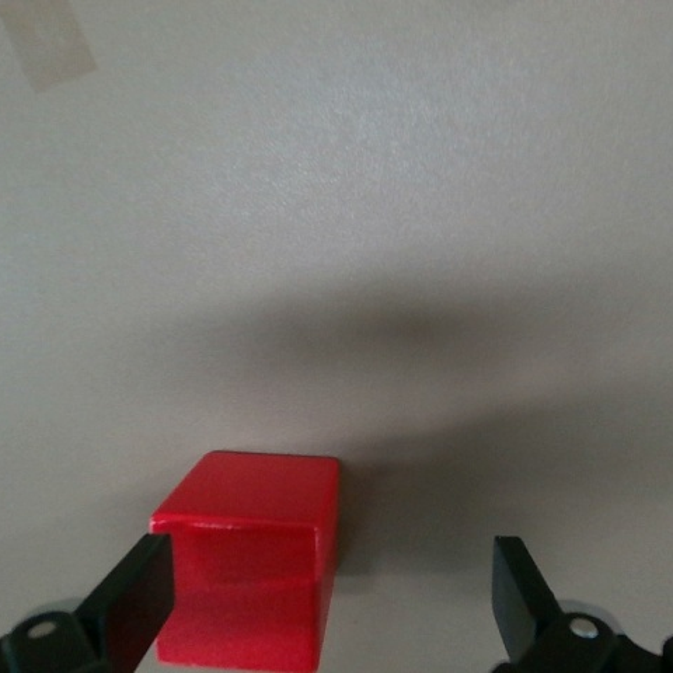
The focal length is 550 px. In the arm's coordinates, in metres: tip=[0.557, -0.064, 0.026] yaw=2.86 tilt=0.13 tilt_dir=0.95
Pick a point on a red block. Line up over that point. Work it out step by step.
Red block: at (247, 519)
Spot straight below the gripper: (334, 548)
Offset right in the picture ≈ -0.024 m
Offset up in the picture ≈ 0.014 m
Picture right, in the arm's axes = (cos(yaw), sin(yaw)) = (cos(2.86), sin(2.86)) = (-0.961, 0.278)
Picture up, in the arm's axes = (-sin(yaw), cos(yaw)) = (-0.278, -0.961)
Move = offset right · picture right + offset up · picture up = -0.024 · (-0.961, 0.278) + 0.014 · (-0.278, -0.961) = (0.019, -0.020) m
Goal = tip + move = (0.557, -0.064) + (0.019, -0.020) = (0.576, -0.084) m
Distance to move = √(0.019² + (-0.020)²) = 0.028 m
Lined up before the move (within 0.02 m)? 0.028 ≥ 0.02, so no
